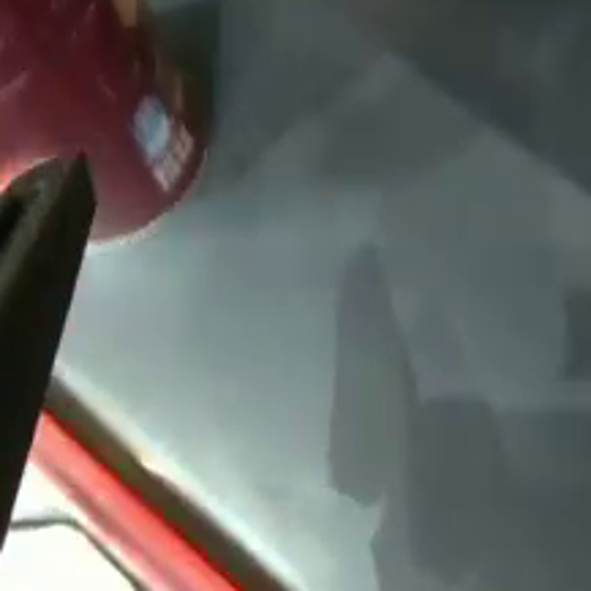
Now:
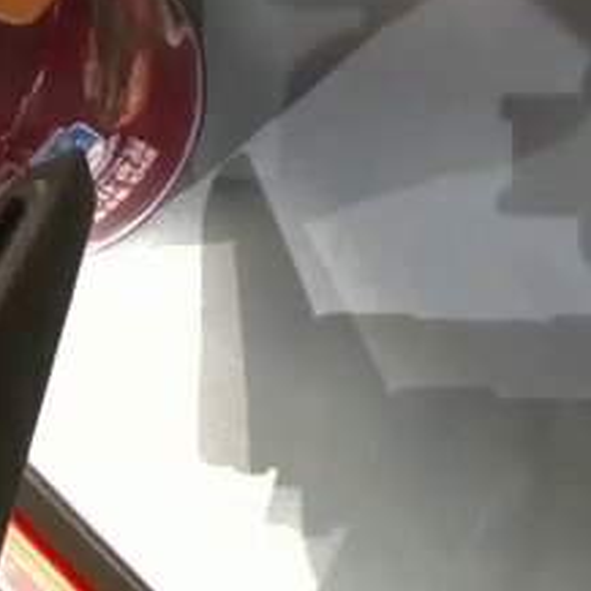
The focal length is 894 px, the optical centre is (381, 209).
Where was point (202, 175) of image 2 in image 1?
[209, 189]
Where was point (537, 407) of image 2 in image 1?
[442, 338]
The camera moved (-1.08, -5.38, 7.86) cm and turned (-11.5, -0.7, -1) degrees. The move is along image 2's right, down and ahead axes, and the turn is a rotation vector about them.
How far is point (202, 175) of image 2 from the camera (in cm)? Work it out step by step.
In image 1: (209, 189)
Lens distortion: small
Corrected for the turn = (209, 189) rotated by (11.5, 0.7, 1) degrees = (218, 3)
Shift in y = 3 - 175 = -172 px
Pixels from centre = 3 - 209 = -206 px
Depth = (focal length * move down - pixels from centre * move ahead) / shift = (894 * (-5.38) - (-206) * 7.86) / (-172) = (-4809.72 - (-1619.16)) / (-172) = -3190.56 / (-172) = 18.5 cm
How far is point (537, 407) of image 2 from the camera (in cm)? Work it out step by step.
In image 1: (442, 338)
Lens distortion: small
Corrected for the turn = (442, 338) rotated by (11.5, 0.7, 1) degrees = (452, 159)
Shift in y = 159 - 407 = -248 px
Pixels from centre = 159 - 209 = -50 px
Depth = (focal length * move down - pixels from centre * move ahead) / shift = (894 * (-5.38) - (-50) * 7.86) / (-248) = (-4809.72 - (-393)) / (-248) = -4416.72 / (-248) = 17.8 cm
